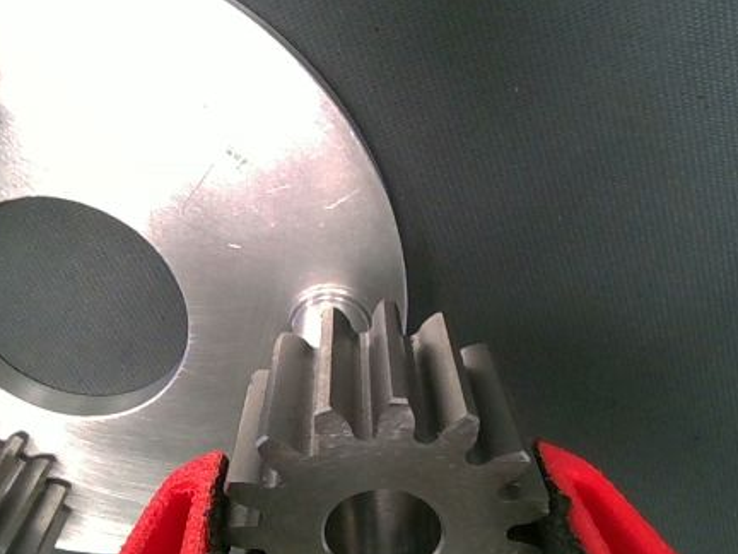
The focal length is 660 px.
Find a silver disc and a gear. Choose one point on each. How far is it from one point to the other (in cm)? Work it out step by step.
Silver disc: pixel (147, 105), depth ≈ 11.2 cm
Gear: pixel (386, 486), depth ≈ 8.1 cm
Gap in the image plane ≈ 6.8 cm
Depth gap = 11.2 - 8.1 = 3.1 cm
Straight-line distance = sqrt(gap in the image plane^2 + depth gap^2) = sqrt(6.8^2 + 3.1^2) = 7.5 cm
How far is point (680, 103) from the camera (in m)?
0.114
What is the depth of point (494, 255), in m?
0.129
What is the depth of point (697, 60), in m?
0.111
